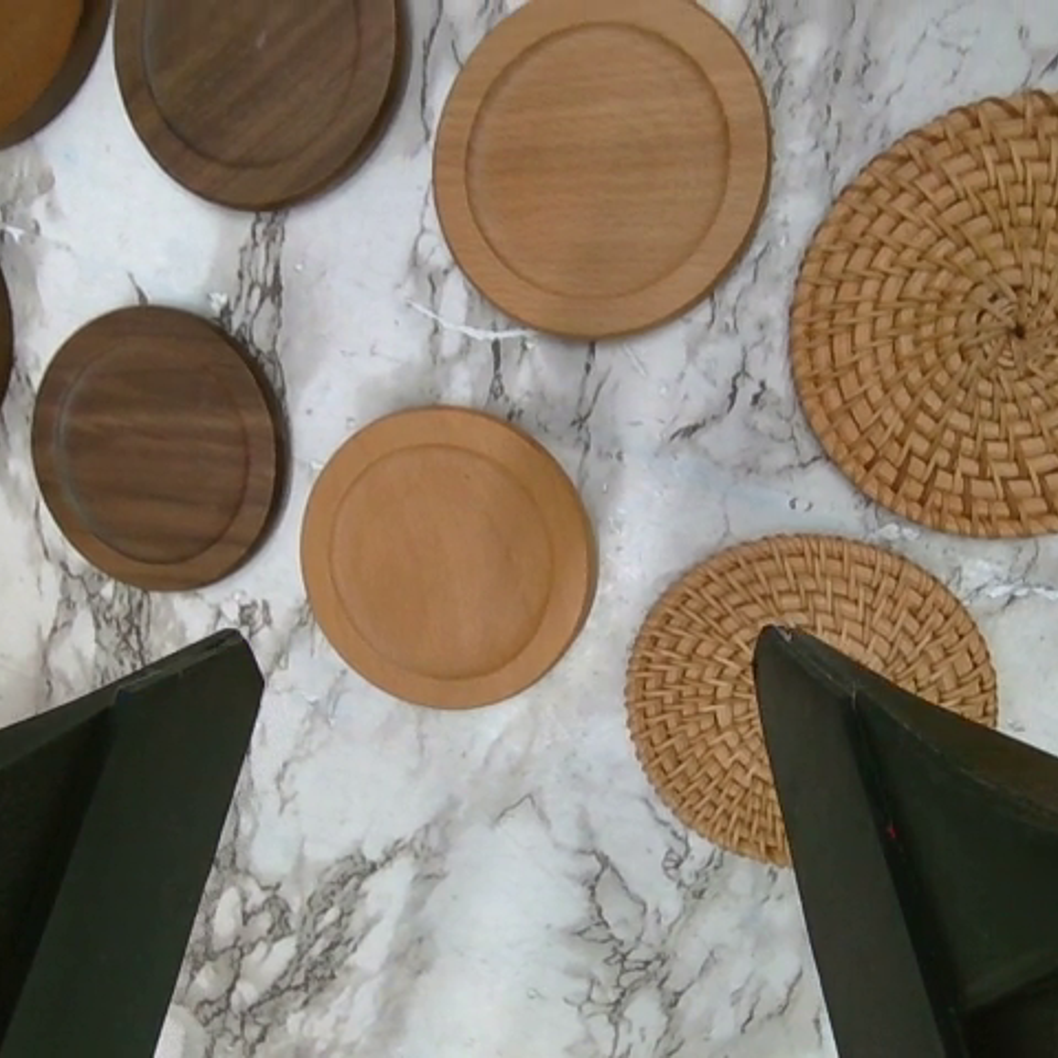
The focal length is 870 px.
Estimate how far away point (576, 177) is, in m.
0.228
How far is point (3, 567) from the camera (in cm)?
29.7
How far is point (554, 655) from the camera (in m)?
0.250
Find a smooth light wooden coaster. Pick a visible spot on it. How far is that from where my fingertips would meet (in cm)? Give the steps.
Where the fingertips would meet: pixel (504, 648), depth ≈ 14.9 cm
Smooth light wooden coaster: pixel (446, 530), depth ≈ 25.2 cm
Forward = object depth - fingertip depth = 25.2 - 14.9 = 10.3 cm
Right of the fingertips ≈ -2.2 cm
Down from the fingertips ≈ -2.2 cm
Distance = sqrt(forward^2 + right^2 + down^2) = sqrt(10.3^2 + (-2.2)^2 + (-2.2)^2) = 10.8 cm
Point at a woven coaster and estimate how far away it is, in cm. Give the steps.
Position in the image: (1019, 296)
Edge pixels: (1017, 98), (1017, 534)
Apparent size = 534 - 98 = 436 px
Physical size ≈ 10.5 cm
Depth = focal length * physical size / apparent size = 870 * 10.5 / 436 = 21.0 cm
